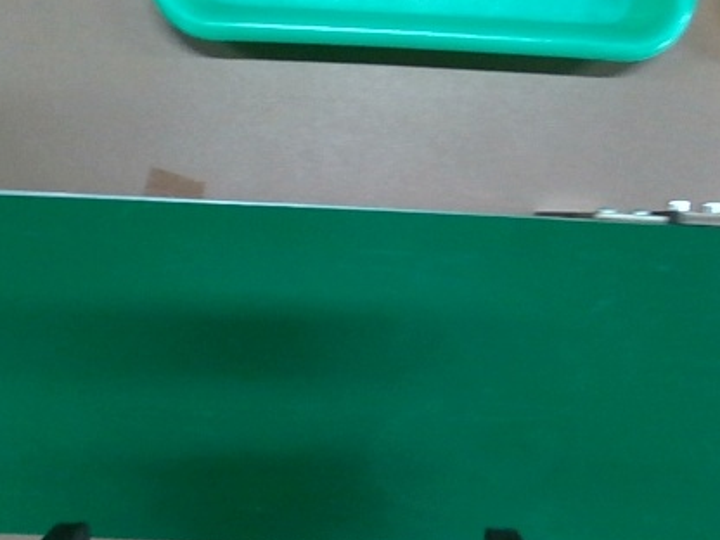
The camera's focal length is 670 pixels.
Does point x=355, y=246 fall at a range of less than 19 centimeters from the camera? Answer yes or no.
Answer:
No.
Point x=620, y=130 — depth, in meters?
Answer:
0.349 meters or so.
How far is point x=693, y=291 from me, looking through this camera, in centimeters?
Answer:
Point x=693, y=291 sits about 28.8 centimeters away.
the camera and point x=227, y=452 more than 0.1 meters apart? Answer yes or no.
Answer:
Yes.
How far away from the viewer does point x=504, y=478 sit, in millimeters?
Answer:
292 millimeters or so.
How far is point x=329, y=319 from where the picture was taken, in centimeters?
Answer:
Around 28.0 centimeters.
